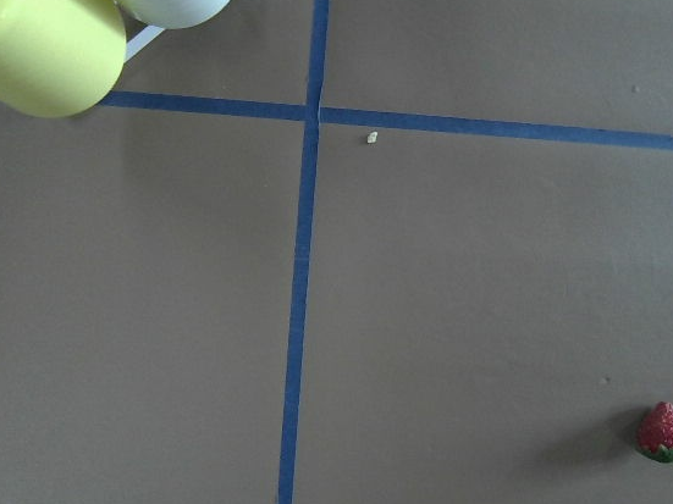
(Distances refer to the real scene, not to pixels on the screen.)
(1) Compute the norm of the vector from point 402,0 to point 29,367.
Solution: 33.3 cm.
(2) i need the depth for point 568,450
Solution: 36.7 cm.
(3) How far is point 29,367 from me, looking through this camera?
Solution: 36.9 cm.
(4) How far away from the viewer does point 389,411 sit?
Solution: 36.8 cm.
(5) what is distance of point 458,105 to the camera
Solution: 36.2 cm.
(6) Depth reading at point 402,0?
Solution: 36.0 cm.
(7) How far is point 389,411 to point 10,385?
Solution: 24.4 cm.
(8) How far into the scene is point 10,385, counting from the camera?
Solution: 36.9 cm.
